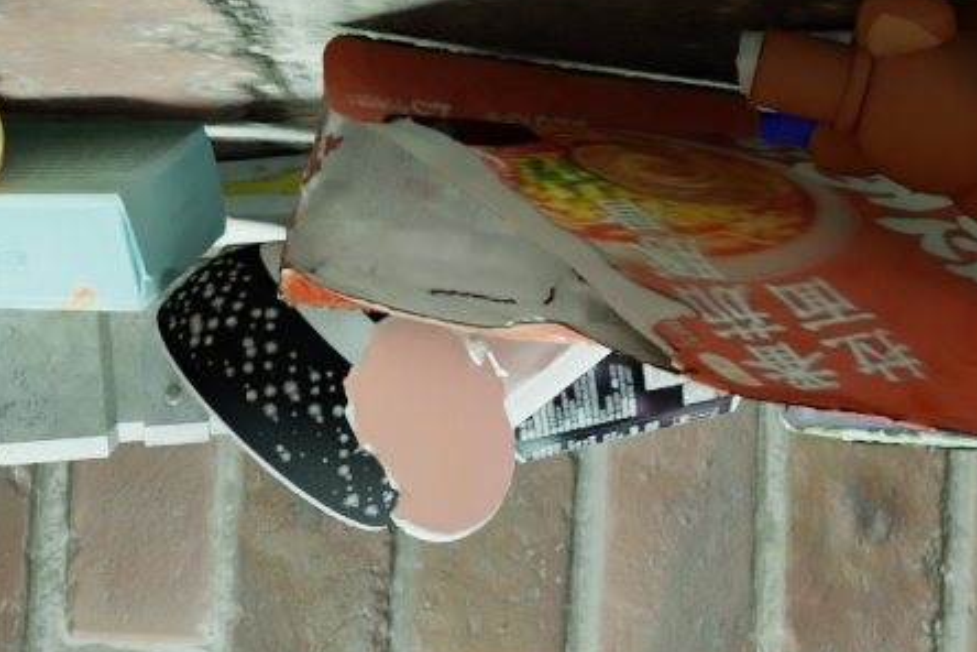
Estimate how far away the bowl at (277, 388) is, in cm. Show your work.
Edges: (193, 270), (387, 529)
Actual size ≈ 12.2 cm
Size in the image = √((387 - 193)² + (529 - 270)²) = 324 px
Focal length ≈ 2020 px
Depth = focal length × actual size / size in the image = 2020 × 12.2 / 324 = 76.1 cm
